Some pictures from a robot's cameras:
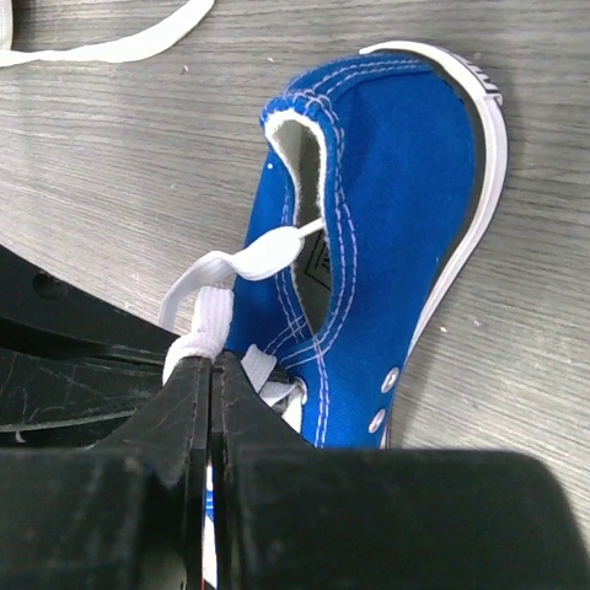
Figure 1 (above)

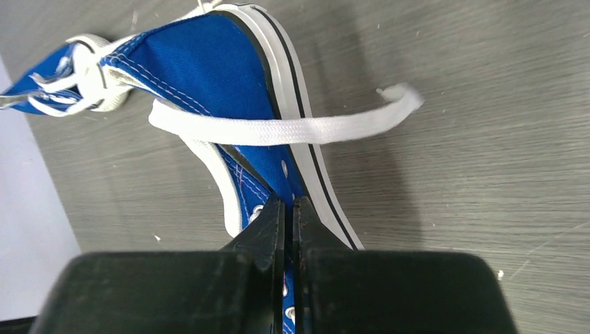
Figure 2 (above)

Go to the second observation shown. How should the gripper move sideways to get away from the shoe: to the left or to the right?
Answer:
right
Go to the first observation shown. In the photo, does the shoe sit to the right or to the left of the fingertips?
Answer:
right
